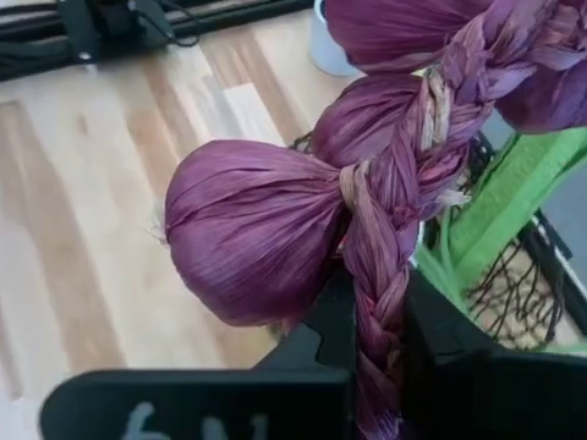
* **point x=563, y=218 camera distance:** 1.511 metres
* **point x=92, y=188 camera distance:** 0.490 metres
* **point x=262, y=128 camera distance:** 0.549 metres
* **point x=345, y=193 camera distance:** 0.092 metres
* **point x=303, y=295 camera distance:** 0.100 metres
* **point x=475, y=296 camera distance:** 0.462 metres
